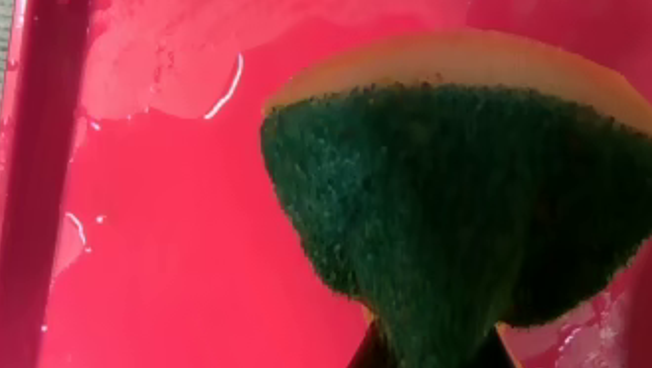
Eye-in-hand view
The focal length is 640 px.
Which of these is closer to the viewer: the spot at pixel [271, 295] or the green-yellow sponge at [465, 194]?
The green-yellow sponge at [465, 194].

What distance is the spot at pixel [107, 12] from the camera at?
Approximately 0.184m.

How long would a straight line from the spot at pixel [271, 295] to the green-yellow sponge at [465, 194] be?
Approximately 0.144m.

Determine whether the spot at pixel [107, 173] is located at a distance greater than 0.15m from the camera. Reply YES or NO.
YES.

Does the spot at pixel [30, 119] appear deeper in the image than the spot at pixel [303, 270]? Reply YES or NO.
NO.

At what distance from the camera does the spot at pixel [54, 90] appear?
Approximately 0.183m.

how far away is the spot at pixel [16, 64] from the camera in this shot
Approximately 0.171m.

